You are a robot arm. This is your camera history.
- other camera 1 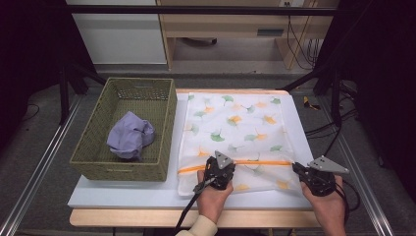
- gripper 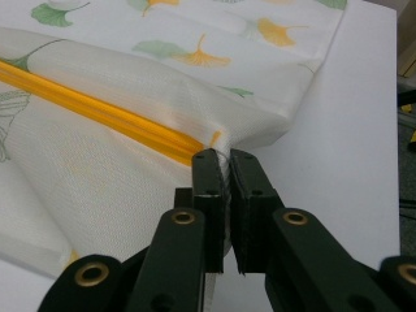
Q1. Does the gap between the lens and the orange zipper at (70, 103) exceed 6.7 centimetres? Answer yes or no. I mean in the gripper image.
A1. yes

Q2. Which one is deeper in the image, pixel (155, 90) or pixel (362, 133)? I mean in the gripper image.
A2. pixel (362, 133)

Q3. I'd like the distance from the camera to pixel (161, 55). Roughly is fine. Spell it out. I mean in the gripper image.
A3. twenty-six centimetres

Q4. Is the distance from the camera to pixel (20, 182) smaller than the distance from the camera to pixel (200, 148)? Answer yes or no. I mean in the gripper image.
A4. no

